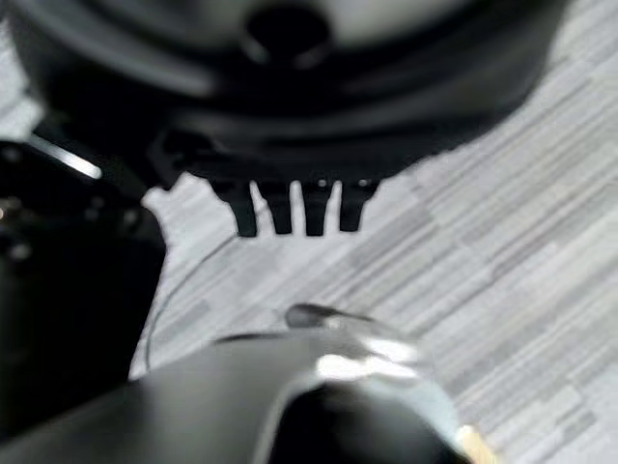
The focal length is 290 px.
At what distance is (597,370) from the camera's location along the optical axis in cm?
60.6

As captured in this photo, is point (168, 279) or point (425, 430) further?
point (168, 279)

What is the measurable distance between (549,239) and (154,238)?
2.581ft

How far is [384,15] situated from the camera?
44 mm

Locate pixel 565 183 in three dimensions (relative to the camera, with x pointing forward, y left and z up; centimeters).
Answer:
(63.2, -55.9, 12.8)

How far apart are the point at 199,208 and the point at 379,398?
0.607 m

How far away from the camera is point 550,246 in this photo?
625mm

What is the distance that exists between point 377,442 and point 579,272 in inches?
30.47

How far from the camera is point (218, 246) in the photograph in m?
0.623

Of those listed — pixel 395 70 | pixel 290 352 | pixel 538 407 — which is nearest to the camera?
pixel 395 70

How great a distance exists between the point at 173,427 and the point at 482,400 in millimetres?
737

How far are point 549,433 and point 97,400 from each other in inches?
33.54

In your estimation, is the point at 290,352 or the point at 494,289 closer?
the point at 290,352

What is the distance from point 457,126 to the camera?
2.39 inches

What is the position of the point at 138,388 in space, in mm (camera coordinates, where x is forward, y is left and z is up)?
(88, 51, -44)

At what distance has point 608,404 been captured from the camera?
1.968 feet

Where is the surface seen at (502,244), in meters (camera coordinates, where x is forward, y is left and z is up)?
(0.632, -0.421, -0.005)

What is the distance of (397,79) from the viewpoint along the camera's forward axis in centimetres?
5.0

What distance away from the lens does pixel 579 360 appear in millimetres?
609

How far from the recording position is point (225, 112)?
0.052m

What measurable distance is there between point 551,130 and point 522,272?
1.051ft

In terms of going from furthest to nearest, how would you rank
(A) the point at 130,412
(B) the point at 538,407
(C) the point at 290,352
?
(B) the point at 538,407 → (C) the point at 290,352 → (A) the point at 130,412

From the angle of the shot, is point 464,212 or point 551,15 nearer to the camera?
point 551,15
